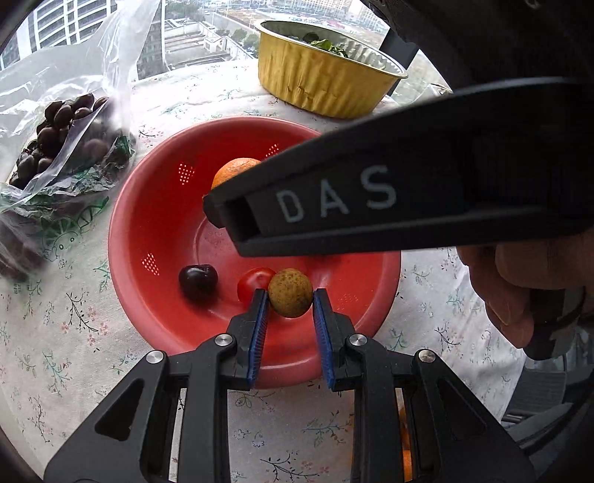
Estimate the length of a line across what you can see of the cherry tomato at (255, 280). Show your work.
Real size ≈ 3.0 cm
Edges: (238, 297), (269, 268)
Apparent size = √((269 − 238)² + (297 − 268)²) = 42 px
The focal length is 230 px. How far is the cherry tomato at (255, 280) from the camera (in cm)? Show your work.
Distance from the camera = focal length × real size / apparent size = 230 × 3.0 / 42 = 16.4 cm
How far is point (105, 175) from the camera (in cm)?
15.9
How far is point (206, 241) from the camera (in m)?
0.18
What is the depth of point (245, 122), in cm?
17.4
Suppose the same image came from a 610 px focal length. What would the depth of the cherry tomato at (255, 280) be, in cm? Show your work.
Distance from the camera = focal length × real size / apparent size = 610 × 3.0 / 42 = 43.6 cm
